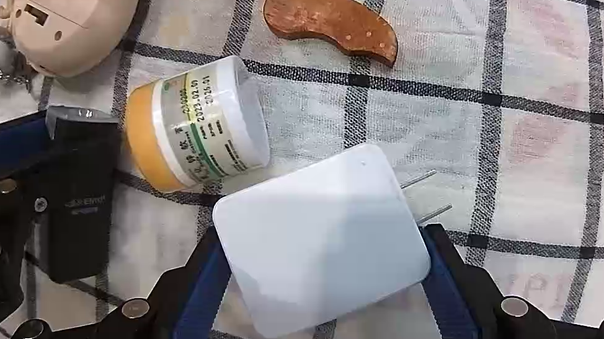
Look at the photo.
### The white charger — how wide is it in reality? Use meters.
Approx. 0.051m

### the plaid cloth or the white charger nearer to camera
The white charger

